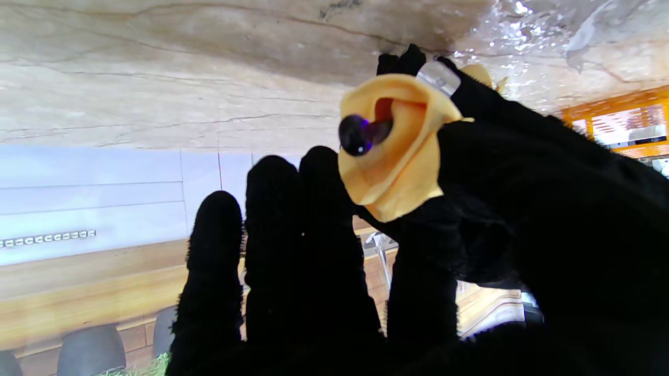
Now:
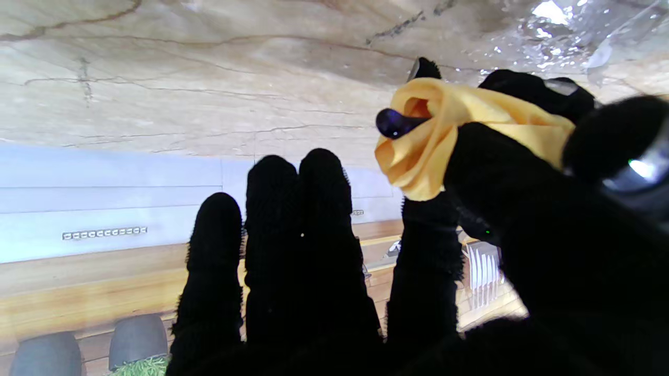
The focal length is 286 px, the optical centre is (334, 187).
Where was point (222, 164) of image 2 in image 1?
[181, 157]
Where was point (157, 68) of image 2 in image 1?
[65, 46]
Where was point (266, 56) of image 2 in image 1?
[200, 31]
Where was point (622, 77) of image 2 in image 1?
[601, 61]
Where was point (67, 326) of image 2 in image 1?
[6, 344]
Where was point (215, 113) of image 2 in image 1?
[157, 101]
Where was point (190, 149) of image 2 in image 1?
[140, 142]
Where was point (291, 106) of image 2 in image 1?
[245, 93]
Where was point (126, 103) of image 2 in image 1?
[42, 90]
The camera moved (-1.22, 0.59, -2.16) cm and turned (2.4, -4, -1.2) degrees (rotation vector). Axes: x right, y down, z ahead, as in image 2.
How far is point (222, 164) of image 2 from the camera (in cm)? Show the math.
Same point in image 1: (181, 157)
Lens distortion: small
Without the rotation = (181, 157) rotated by (-2.4, 4, 1.2) degrees = (207, 167)
Shift in x = 207 - 222 = -15 px
Pixels from centre = 207 - 334 = -127 px
Depth = (focal length · move right - pixels from centre · move ahead) / shift = (286 · (-1.22) - (-127) · (-2.16)) / (-15) = (-348.92 - 274.32) / (-15) = -623.24 / (-15) = 41.5 cm
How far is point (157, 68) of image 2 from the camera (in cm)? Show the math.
Same point in image 1: (65, 46)
Lens distortion: small
Without the rotation = (65, 46) rotated by (-2.4, 4, 1.2) degrees = (107, 63)
Shift in x = 107 - 157 = -50 px
Pixels from centre = 107 - 334 = -227 px
Depth = (focal length · move right - pixels from centre · move ahead) / shift = (286 · (-1.22) - (-227) · (-2.16)) / (-50) = (-348.92 - 490.32) / (-50) = -839.24 / (-50) = 16.8 cm
